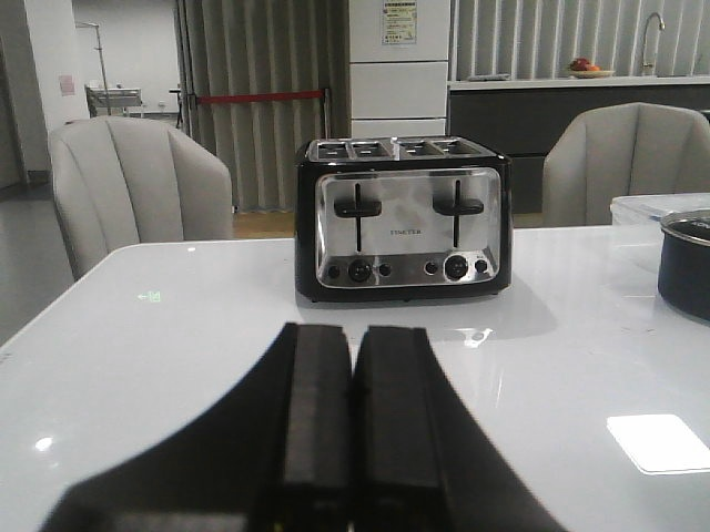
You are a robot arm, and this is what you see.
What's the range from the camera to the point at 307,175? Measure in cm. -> approximately 61.4 cm
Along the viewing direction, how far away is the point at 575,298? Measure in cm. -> approximately 65.7 cm
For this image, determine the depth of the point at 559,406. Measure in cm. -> approximately 45.1 cm
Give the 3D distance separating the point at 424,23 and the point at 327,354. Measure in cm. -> approximately 317.6 cm
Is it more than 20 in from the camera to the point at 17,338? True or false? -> true
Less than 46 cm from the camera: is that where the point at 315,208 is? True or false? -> false
